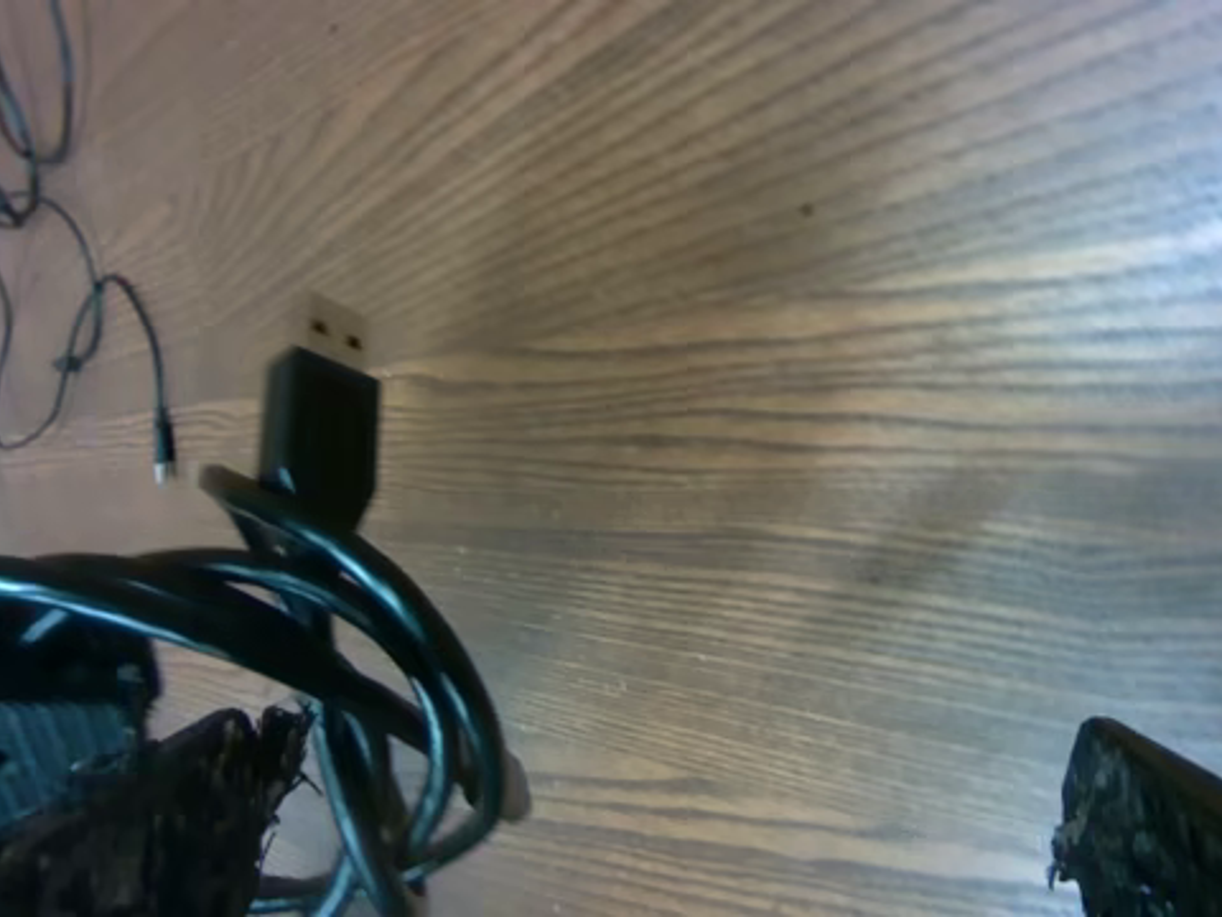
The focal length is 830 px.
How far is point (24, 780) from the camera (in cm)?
11.1
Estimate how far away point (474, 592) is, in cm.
35.9
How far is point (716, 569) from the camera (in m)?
0.28
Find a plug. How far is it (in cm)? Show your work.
Location: (322, 398)
Edges: (264, 409), (379, 415)
Apparent size = √((379 - 264)² + (415 - 409)²) = 115 px
Physical size ≈ 1.7 cm
Depth = focal length · physical size / apparent size = 830 · 1.7 / 115 = 12.3 cm
